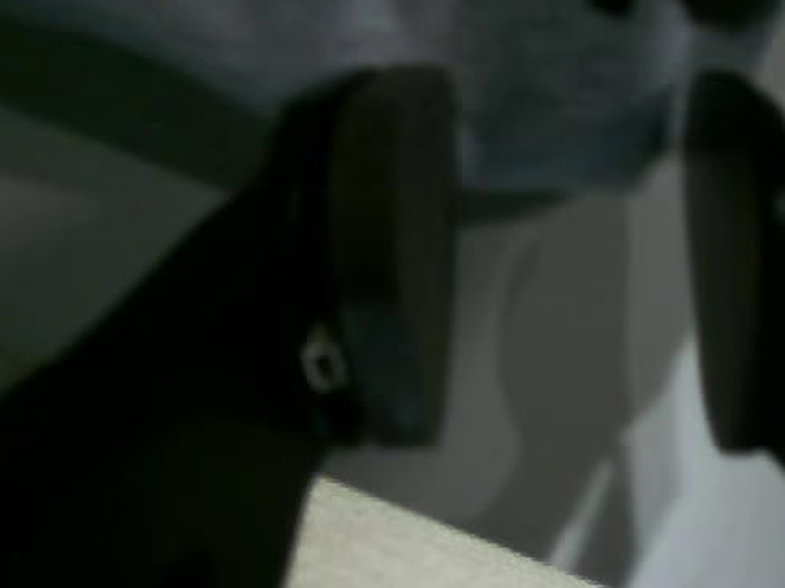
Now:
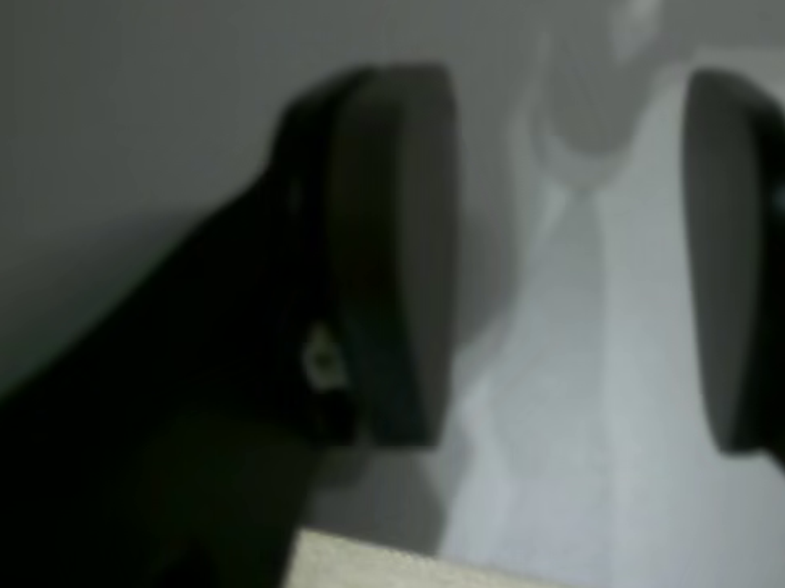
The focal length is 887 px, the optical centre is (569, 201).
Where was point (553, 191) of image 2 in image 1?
out of view
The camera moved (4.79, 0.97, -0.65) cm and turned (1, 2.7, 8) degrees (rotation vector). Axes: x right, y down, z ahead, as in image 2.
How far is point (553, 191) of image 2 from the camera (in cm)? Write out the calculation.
In image 1: out of view, so can't triangulate
Estimated depth ~ 14.8 cm
